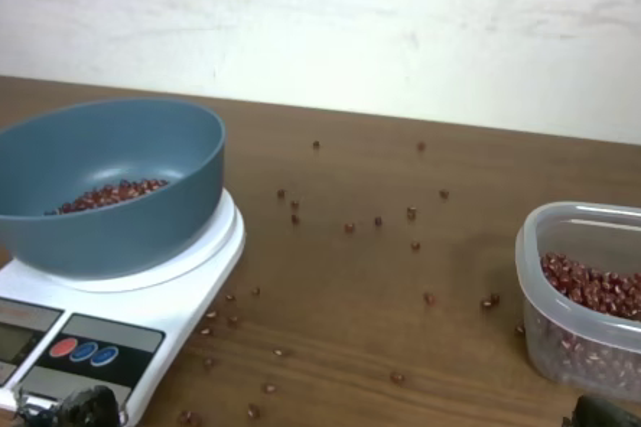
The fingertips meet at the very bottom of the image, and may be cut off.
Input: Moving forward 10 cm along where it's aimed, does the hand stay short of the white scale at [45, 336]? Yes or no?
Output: yes
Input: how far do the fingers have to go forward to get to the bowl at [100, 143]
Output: ~30.4 cm
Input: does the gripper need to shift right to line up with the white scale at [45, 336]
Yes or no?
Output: no
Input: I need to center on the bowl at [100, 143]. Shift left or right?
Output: left
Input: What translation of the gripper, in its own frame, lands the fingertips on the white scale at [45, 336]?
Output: 18.8 cm left, 10.1 cm down and 16.4 cm forward
